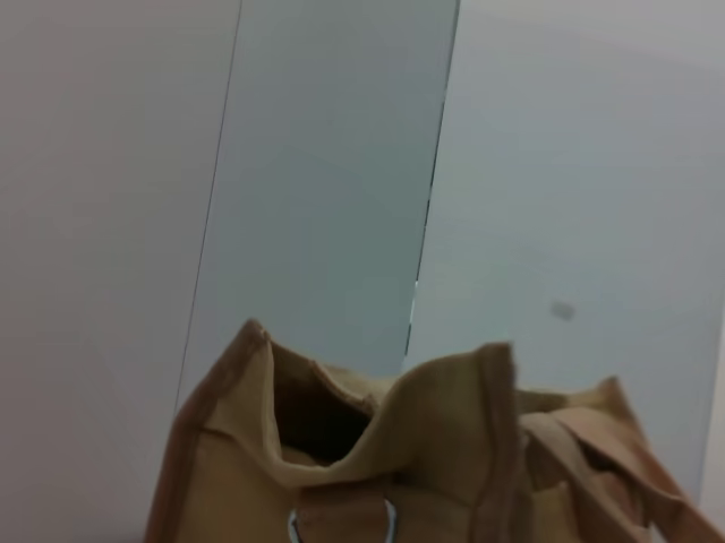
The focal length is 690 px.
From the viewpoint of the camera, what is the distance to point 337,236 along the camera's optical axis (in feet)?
2.305

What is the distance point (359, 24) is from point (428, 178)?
0.200m

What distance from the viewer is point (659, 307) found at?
0.803 metres

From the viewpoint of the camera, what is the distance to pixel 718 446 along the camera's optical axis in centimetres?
98.0

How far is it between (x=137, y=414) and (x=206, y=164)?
20.8 cm

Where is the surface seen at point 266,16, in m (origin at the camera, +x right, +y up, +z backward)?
(-0.076, 0.224, -0.600)

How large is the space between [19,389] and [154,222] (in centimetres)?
15.0

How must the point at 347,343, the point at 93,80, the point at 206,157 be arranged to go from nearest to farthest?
the point at 93,80 < the point at 206,157 < the point at 347,343

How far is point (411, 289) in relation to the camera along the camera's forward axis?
808 millimetres

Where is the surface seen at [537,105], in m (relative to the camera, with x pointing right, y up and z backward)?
(0.204, 0.189, -0.776)

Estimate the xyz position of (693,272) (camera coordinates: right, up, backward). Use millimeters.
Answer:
(393, 3, -808)

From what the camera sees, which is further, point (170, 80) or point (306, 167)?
point (306, 167)

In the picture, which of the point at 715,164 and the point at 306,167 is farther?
the point at 715,164

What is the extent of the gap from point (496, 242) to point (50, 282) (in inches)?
18.77

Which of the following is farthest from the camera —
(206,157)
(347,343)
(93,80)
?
(347,343)

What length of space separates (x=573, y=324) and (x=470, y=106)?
27.2 centimetres

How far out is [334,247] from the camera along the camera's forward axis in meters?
0.701

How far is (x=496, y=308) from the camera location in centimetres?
77.2

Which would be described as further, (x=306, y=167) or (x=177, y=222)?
(x=306, y=167)

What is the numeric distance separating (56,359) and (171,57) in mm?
235

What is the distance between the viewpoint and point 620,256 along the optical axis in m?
0.796

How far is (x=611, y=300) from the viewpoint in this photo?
79.4cm

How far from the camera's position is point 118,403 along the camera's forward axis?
0.533 m
